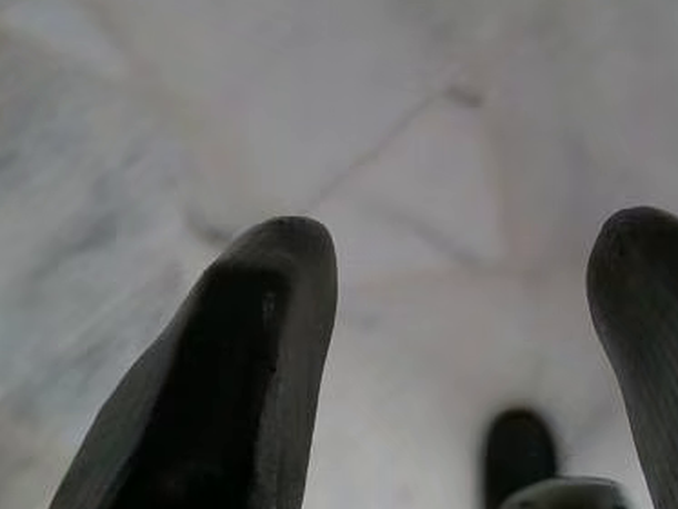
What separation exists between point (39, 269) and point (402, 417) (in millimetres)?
380

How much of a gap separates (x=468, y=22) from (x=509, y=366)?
0.34m

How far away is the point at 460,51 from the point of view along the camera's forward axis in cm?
71.5

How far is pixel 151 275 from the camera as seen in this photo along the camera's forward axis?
0.73 m

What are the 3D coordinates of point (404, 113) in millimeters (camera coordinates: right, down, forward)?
(64, -136, 708)

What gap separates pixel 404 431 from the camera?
0.69 meters

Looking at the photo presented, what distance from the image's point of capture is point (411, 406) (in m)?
0.68

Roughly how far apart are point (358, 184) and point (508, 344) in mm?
203

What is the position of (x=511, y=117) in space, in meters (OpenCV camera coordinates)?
(0.165, -0.131, 0.690)

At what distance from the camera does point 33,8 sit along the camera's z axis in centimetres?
82.5

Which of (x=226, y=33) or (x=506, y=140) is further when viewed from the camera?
(x=226, y=33)

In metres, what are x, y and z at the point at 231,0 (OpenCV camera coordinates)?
(-0.114, -0.271, 0.786)

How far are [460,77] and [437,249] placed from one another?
17.2 cm

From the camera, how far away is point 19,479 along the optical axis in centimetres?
76.0

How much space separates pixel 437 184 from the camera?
0.69m

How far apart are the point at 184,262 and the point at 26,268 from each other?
0.529 feet

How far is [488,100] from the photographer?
2.284 ft

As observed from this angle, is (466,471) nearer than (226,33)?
Yes

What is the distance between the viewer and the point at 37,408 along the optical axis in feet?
2.47

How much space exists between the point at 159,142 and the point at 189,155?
3.7 cm
